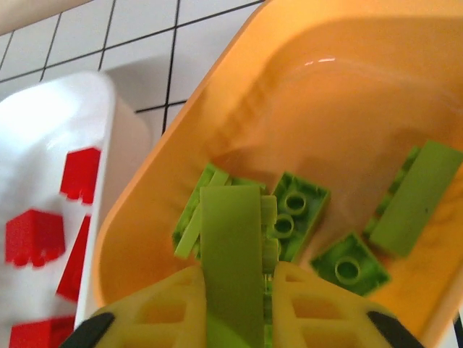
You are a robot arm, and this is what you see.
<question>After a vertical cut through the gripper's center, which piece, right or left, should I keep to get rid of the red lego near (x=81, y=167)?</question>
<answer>Right</answer>
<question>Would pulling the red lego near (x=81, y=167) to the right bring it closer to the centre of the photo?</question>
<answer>Yes</answer>
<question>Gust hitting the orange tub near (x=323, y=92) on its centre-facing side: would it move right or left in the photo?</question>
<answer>Right</answer>
